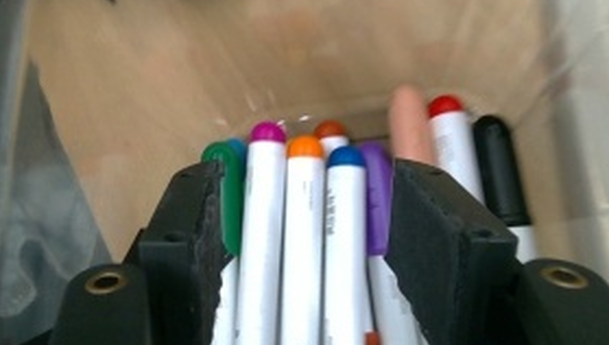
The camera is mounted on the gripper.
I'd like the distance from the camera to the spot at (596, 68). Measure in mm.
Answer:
About 203 millimetres.
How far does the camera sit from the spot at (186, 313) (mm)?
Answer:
About 75 millimetres.
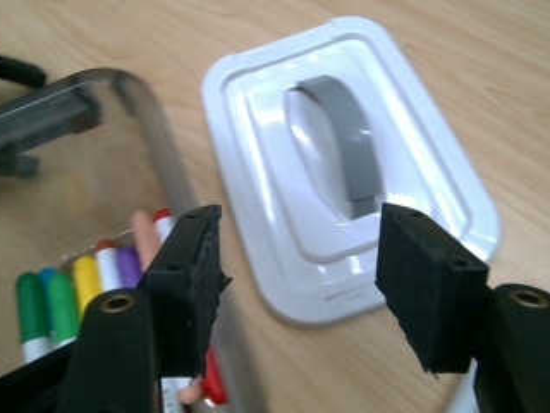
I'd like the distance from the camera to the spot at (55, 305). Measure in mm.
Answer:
About 242 millimetres.
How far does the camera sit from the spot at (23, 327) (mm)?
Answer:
About 232 millimetres.
